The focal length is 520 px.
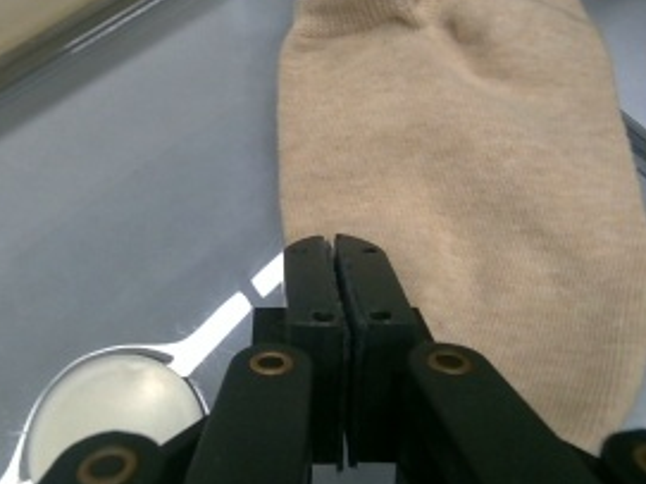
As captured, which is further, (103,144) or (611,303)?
(103,144)

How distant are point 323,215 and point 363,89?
1.41 inches

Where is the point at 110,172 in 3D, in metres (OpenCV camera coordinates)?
(-0.055, -0.018, 0.129)

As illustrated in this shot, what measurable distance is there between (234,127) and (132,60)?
3.7 centimetres

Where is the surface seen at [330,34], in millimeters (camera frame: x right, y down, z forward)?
(2, -55, 138)

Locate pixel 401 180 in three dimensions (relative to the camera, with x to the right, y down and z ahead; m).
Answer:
(0.018, -0.014, 0.120)

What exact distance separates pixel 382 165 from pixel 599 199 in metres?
0.045

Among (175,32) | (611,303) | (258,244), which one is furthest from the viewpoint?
(175,32)

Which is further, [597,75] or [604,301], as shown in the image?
[597,75]

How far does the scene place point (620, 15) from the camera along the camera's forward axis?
17.0cm

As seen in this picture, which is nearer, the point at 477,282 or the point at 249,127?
the point at 477,282

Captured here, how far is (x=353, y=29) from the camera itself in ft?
0.451

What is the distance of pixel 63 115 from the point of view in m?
0.134

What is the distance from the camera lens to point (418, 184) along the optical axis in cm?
12.0

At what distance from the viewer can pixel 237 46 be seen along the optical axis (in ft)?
0.489

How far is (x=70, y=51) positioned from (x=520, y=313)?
0.135 meters

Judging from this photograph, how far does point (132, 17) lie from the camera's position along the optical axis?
14.8 centimetres

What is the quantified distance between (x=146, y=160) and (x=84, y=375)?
57 mm

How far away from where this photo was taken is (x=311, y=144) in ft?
0.409

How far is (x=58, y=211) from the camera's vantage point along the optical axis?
12.4cm

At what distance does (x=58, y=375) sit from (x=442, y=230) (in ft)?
0.297

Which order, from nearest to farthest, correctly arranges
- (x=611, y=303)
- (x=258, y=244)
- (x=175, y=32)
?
(x=611, y=303) → (x=258, y=244) → (x=175, y=32)

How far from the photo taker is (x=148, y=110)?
0.138m
